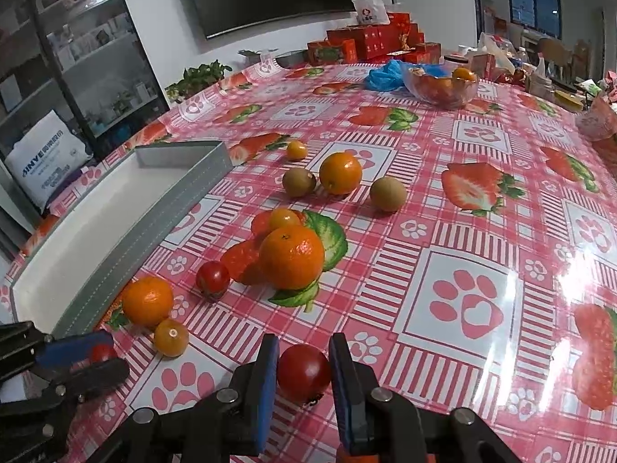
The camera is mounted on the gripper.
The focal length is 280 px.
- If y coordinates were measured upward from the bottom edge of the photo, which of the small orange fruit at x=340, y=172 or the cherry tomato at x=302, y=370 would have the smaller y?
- The cherry tomato
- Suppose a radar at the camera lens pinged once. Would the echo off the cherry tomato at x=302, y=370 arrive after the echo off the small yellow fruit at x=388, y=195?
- No
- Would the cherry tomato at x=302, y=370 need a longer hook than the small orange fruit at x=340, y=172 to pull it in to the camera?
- No
